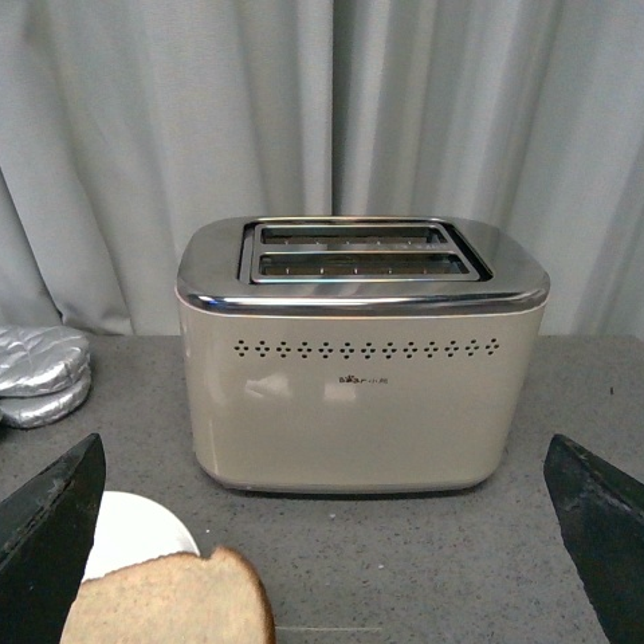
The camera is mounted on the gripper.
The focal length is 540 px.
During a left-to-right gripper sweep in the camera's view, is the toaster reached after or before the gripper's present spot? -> after
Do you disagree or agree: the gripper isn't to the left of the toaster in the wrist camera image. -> disagree
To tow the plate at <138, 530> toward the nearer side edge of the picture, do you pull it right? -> no
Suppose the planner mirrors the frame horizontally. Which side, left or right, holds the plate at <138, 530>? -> right
